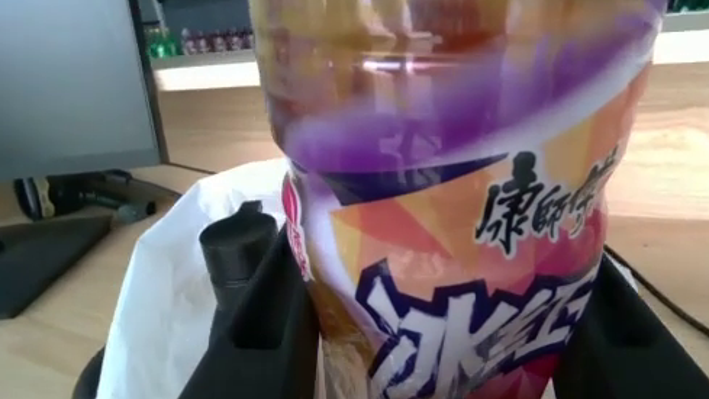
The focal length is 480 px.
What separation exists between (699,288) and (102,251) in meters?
0.626

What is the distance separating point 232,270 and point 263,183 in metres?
0.086

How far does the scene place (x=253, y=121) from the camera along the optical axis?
0.569 m

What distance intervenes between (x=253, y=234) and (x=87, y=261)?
43.9cm

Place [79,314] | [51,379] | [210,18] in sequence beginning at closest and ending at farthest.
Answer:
1. [51,379]
2. [79,314]
3. [210,18]

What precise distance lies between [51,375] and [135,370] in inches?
8.44

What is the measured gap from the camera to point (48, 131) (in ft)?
1.680

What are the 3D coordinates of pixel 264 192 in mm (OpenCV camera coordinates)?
(-55, -4, 302)

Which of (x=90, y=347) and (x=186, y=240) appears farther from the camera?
(x=90, y=347)

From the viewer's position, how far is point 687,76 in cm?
38.9

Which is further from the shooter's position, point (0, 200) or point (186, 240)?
point (0, 200)

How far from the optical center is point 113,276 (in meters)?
0.533

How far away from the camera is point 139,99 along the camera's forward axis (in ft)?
1.592

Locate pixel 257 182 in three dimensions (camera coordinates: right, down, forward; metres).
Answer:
(-0.059, -0.010, 0.301)

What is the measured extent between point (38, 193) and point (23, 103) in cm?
18.2

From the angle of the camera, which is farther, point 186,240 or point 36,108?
point 36,108

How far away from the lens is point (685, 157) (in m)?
0.415

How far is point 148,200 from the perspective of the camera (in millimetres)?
659

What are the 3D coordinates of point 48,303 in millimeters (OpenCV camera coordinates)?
(-309, 107, 502)

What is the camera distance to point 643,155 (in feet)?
1.398

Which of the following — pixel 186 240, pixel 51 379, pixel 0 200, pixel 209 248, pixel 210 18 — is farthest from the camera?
pixel 210 18

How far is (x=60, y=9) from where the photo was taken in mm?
494

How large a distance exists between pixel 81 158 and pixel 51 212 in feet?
0.714
